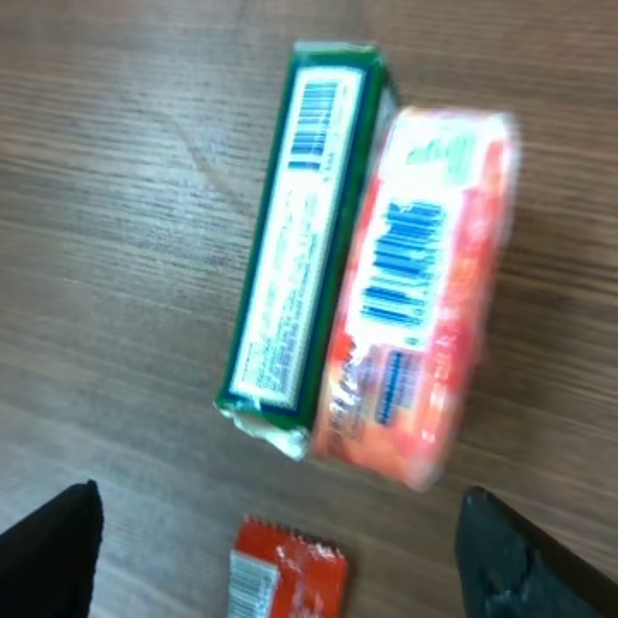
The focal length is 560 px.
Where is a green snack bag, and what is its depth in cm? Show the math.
Location: (339, 109)
Edge pixels: (267, 437), (352, 45)
Apparent span = √((352 - 267)² + (437 - 45)²) = 401 px
True span ≈ 9.8 cm
Distance = focal length × true span / apparent span = 560 × 9.8 / 401 = 13.7 cm
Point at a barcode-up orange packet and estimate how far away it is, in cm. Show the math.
Location: (433, 224)
Edge pixels: (375, 470), (460, 111)
Apparent span = √((460 - 375)² + (470 - 111)²) = 369 px
True span ≈ 7.2 cm
Distance = focal length × true span / apparent span = 560 × 7.2 / 369 = 10.9 cm
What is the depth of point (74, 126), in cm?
20.2
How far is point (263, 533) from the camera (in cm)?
16.8
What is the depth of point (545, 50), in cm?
15.4
